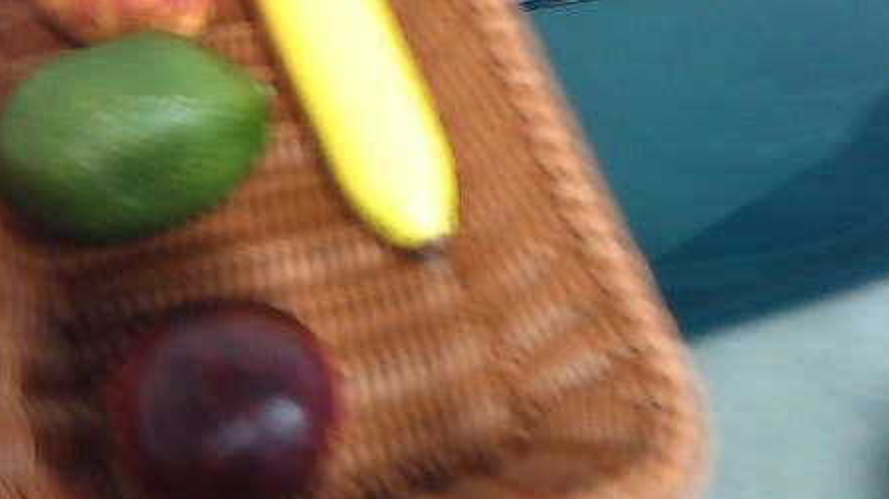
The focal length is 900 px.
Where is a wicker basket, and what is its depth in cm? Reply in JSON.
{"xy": [567, 434], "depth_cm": 28.0}
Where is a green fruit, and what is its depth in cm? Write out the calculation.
Position in the image: (127, 135)
Endpoints: (102, 44), (157, 230)
Span in pixels = sqrt((157 - 102)^2 + (230 - 44)^2) = 194 px
Physical span ≈ 5.4 cm
Distance = focal length * physical span / span in pixels = 900 * 5.4 / 194 = 25.1 cm
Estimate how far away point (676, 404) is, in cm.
25.4
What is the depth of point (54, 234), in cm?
27.0
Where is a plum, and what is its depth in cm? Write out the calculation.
Position in the image: (228, 406)
Endpoints: (110, 423), (336, 395)
Span in pixels = sqrt((336 - 110)^2 + (423 - 395)^2) = 228 px
Physical span ≈ 5.9 cm
Distance = focal length * physical span / span in pixels = 900 * 5.9 / 228 = 23.3 cm
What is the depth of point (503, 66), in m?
0.289
